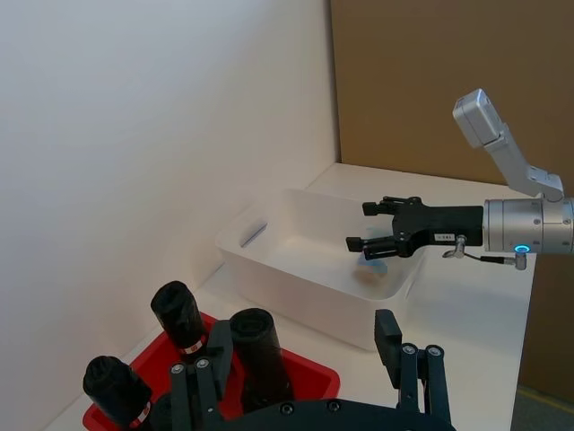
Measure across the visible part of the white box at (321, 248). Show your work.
Physical span ~ 21.4 cm
Edges: (293, 318), (343, 198)
Span in pixels = sqrt((343 - 293)**2 + (318 - 198)**2) = 130 px
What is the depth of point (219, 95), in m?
0.599
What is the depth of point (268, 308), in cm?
56.8
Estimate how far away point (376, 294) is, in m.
0.562
